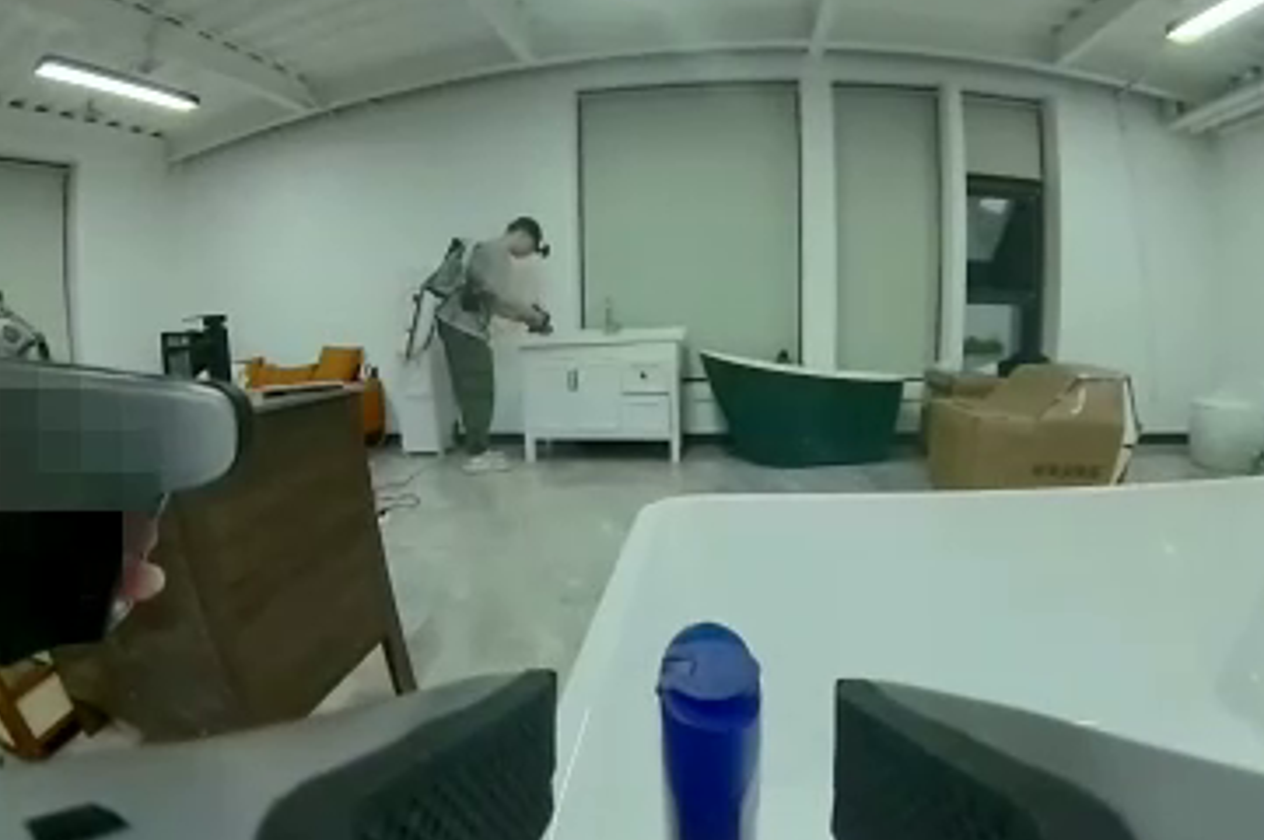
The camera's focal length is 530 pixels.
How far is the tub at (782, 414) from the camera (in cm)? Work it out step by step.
Physical size ~ 104.5 cm
Opposite edges: (719, 405), (889, 427)
Size in pixels = sqrt((889 - 719)**2 + (427 - 405)**2) = 171 px
Depth = focal length * physical size / size in pixels = 530 * 104.5 / 171 = 323.9 cm
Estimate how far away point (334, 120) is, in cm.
344.3
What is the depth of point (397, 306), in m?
3.73
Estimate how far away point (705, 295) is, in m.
3.66
